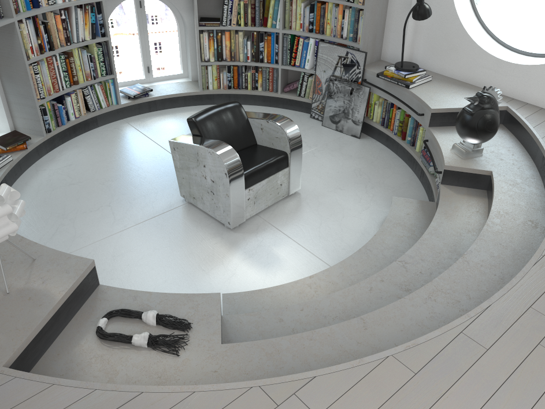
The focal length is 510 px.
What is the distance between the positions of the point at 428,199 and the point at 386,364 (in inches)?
99.8

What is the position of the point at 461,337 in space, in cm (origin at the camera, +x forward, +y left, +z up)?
(229, -84, -59)

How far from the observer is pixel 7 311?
7.82 ft

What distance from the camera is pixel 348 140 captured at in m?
5.32

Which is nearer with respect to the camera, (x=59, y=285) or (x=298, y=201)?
(x=59, y=285)

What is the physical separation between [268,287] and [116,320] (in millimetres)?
1207

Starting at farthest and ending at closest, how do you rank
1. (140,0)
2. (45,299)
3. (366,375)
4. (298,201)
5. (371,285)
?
1. (140,0)
2. (298,201)
3. (371,285)
4. (45,299)
5. (366,375)

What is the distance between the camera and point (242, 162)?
409 cm

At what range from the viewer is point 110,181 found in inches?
181

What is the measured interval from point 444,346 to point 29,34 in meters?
4.24

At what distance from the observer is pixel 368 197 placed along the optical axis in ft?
14.6

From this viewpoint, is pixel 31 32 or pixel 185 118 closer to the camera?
pixel 31 32

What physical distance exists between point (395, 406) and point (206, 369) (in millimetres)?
851

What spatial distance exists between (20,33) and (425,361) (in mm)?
4159

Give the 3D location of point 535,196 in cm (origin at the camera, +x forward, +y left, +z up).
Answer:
(356, -184, 6)

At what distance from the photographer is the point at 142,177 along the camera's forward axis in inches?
183

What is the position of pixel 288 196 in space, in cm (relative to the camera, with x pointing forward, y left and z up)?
(444, -14, 7)

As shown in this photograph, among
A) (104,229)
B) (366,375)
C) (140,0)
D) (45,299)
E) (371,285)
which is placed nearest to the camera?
(366,375)

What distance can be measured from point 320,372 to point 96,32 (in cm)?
436

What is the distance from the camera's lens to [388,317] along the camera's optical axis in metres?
2.62

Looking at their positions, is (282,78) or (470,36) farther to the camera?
(282,78)

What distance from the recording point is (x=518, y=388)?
2077mm

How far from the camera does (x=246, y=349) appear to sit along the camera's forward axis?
244 centimetres
